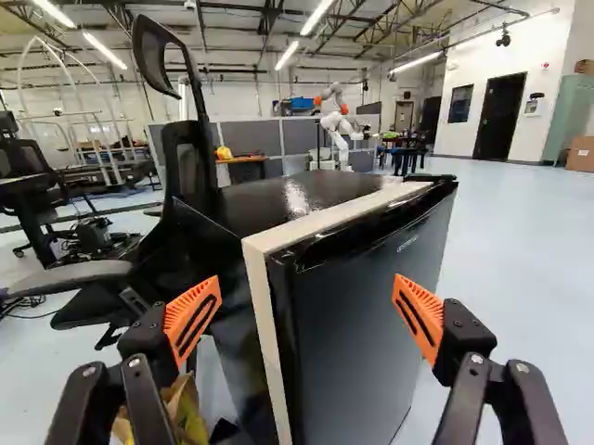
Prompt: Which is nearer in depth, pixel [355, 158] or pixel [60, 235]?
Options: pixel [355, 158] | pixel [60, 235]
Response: pixel [60, 235]

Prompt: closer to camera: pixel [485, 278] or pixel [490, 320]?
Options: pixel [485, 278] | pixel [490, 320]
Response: pixel [490, 320]

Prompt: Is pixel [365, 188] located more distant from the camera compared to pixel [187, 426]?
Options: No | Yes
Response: No

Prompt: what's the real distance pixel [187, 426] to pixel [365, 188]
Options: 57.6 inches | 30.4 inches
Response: 30.4 inches

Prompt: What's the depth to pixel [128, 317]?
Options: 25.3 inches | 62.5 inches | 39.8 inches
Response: 25.3 inches

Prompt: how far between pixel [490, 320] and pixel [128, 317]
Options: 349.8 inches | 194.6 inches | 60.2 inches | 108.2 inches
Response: 60.2 inches

